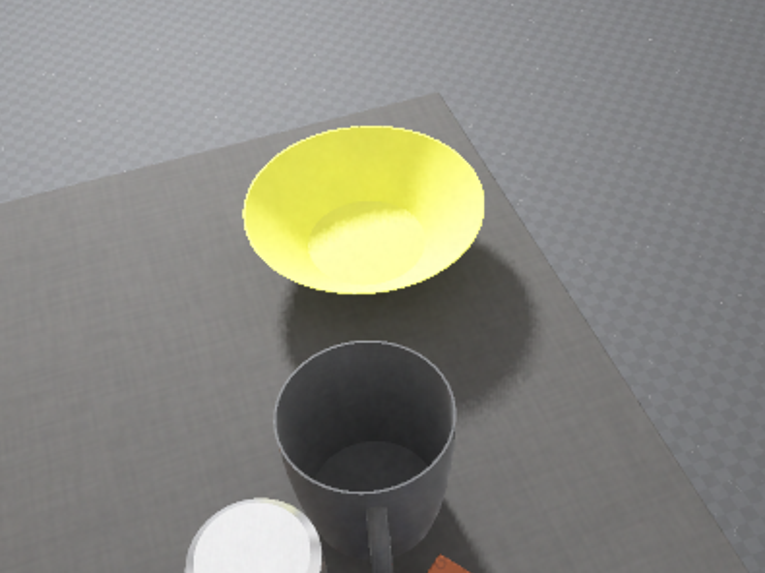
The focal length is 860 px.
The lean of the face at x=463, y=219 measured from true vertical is 46°.
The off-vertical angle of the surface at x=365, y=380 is 3°.
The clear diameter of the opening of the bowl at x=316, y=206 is 6.3 inches.
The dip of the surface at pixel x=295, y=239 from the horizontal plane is 41°.
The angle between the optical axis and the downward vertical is 42°.
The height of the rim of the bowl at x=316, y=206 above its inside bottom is 1.4 inches.
